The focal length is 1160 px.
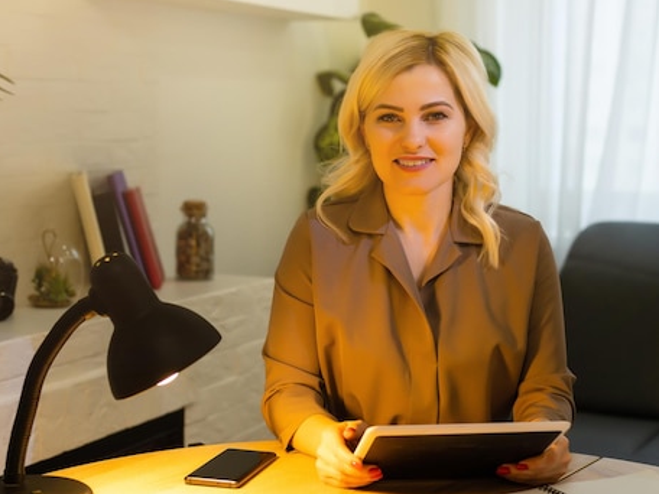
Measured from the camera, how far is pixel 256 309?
312cm

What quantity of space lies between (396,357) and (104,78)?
1.41 metres

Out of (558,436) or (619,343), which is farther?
(619,343)

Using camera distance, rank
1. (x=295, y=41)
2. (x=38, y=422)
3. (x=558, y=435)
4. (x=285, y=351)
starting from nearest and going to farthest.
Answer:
1. (x=558, y=435)
2. (x=285, y=351)
3. (x=38, y=422)
4. (x=295, y=41)

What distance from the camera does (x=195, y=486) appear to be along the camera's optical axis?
1689mm

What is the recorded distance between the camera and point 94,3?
2.95m

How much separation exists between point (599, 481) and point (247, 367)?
5.04 ft

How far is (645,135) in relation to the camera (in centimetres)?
346

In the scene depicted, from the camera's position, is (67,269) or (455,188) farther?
(67,269)

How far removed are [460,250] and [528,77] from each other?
1.83 m

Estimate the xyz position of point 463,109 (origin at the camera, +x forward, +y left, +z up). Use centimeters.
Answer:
(203, -23, 24)

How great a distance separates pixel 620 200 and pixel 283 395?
1903mm

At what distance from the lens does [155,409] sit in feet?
9.20

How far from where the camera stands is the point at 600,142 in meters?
3.60

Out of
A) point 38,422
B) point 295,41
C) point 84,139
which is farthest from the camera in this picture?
point 295,41

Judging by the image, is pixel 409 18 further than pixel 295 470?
Yes

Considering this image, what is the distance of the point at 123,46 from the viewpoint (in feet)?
10.0

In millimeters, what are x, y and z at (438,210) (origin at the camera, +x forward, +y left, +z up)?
(2022, -190, 64)

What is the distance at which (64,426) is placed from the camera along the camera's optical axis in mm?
2525

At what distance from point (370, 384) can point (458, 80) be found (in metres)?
0.55

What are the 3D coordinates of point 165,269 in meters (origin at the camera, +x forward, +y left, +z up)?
(3.27, 0.46, -0.06)

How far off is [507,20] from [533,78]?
0.21 metres

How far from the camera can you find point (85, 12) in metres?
2.93
